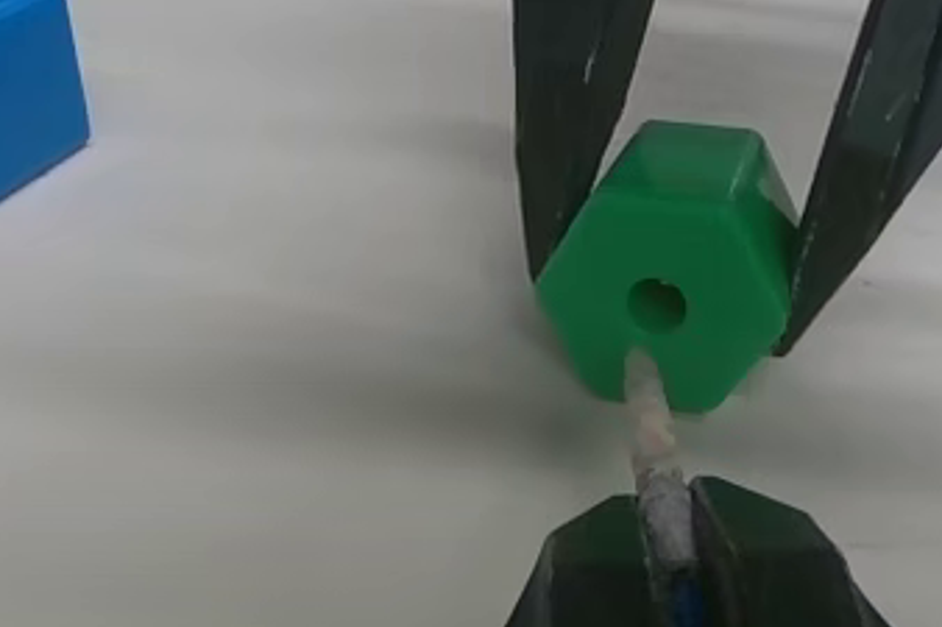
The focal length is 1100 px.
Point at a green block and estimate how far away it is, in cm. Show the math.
Location: (664, 274)
Opposite edges: (596, 395), (767, 147)
Span in pixels = √((767 − 596)² + (395 − 147)²) = 301 px
True span ≈ 3.8 cm
Depth = focal length × true span / span in pixels = 1100 × 3.8 / 301 = 13.9 cm
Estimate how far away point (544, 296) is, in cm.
13.8
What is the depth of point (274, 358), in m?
0.15
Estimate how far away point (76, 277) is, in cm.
16.1
